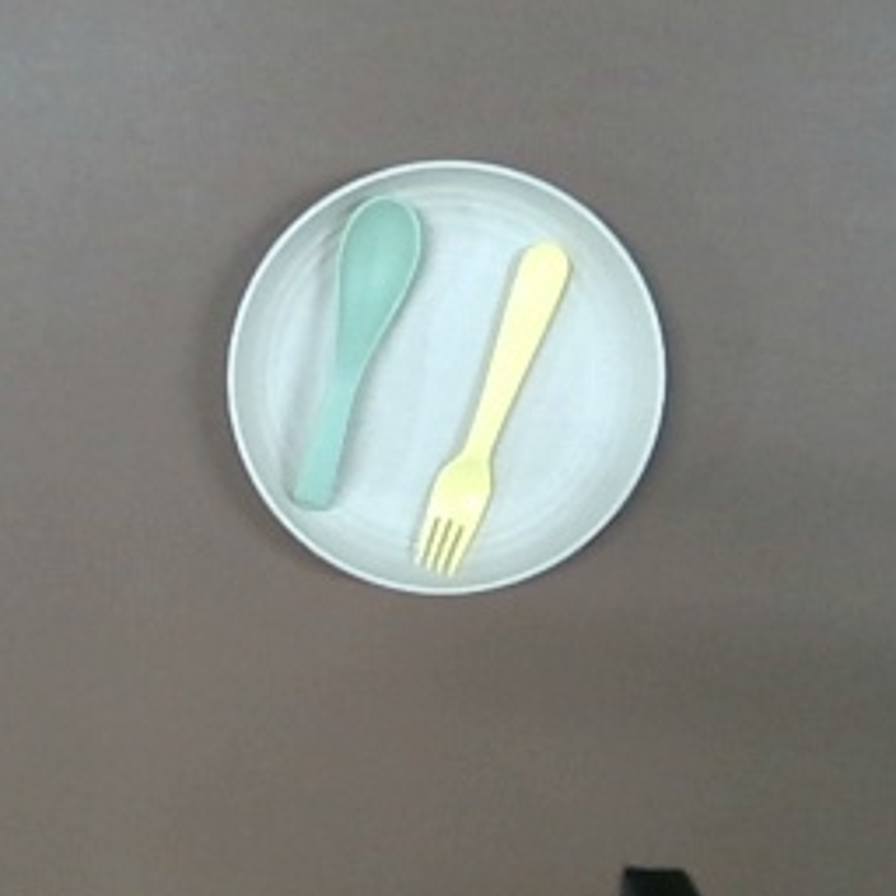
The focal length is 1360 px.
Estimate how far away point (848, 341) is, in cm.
63.6
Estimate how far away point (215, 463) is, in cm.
65.0
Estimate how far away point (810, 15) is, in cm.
61.6
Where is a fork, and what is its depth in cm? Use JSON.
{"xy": [460, 488], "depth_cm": 64.4}
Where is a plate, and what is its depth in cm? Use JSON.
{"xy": [579, 442], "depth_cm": 64.2}
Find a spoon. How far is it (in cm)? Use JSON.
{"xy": [383, 239], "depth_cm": 62.4}
